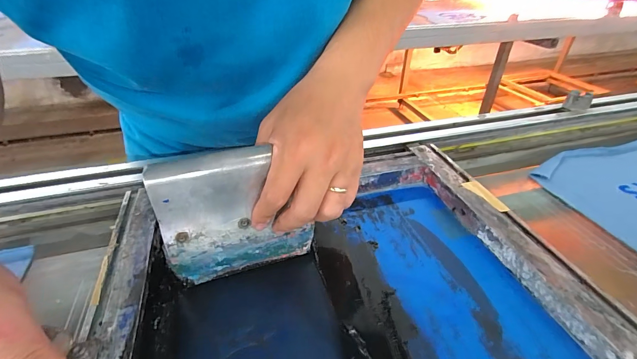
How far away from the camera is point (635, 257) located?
319mm

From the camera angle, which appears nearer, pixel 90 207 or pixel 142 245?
pixel 142 245

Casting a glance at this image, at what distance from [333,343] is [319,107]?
0.617 feet

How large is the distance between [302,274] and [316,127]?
0.148 m

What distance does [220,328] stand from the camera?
0.267 m

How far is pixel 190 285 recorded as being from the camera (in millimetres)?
289

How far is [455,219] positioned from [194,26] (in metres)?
0.328

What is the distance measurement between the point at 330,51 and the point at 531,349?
0.289m

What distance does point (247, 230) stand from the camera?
284 millimetres

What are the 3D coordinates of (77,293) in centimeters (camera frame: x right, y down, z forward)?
(-21.7, 10.3, 28.6)

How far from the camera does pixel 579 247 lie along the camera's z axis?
34.4 cm

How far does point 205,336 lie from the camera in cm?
26.0

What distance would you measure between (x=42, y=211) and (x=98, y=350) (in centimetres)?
24.0

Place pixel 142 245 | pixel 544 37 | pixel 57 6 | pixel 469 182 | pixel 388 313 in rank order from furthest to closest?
pixel 544 37 → pixel 469 182 → pixel 142 245 → pixel 388 313 → pixel 57 6

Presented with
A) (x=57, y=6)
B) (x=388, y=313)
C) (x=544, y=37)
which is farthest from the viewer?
(x=544, y=37)

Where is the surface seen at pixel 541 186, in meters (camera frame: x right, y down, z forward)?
(0.296, 0.009, 0.424)

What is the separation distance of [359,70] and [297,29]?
0.065 metres

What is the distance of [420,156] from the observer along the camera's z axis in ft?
1.420

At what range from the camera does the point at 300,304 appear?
285mm

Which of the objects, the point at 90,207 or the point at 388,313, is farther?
the point at 90,207

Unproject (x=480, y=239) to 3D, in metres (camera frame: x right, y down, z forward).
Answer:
(0.171, 0.063, 0.337)

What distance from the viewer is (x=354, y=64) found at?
0.282 meters

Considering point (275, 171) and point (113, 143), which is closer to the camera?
point (275, 171)
